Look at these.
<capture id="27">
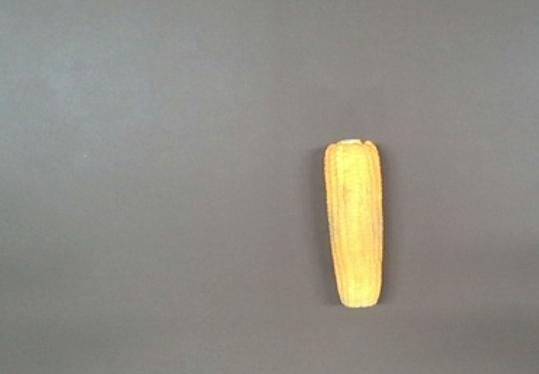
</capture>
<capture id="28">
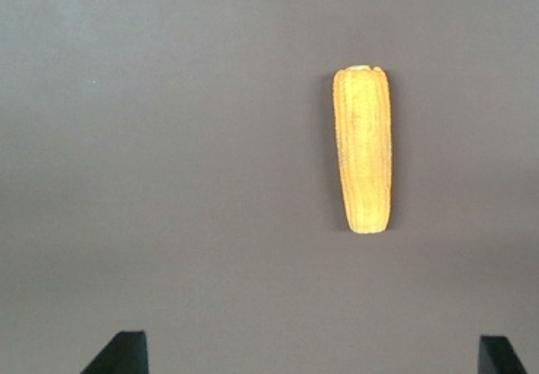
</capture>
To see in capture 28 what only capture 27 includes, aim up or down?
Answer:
Up
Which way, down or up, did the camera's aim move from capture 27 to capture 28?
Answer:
Down
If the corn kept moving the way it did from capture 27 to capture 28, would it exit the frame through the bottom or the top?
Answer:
The top
